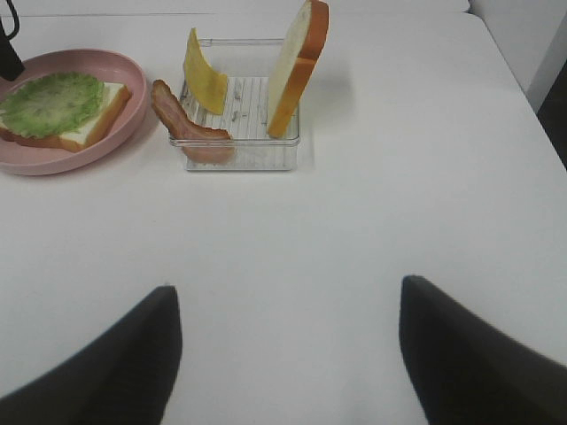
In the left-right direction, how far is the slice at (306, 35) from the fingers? Right 27 mm
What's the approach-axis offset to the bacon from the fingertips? 335 mm
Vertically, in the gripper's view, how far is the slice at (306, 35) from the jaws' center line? Up 65 mm
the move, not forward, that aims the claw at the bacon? Left 107 mm; up 1 mm
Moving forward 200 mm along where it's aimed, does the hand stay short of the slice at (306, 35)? Yes
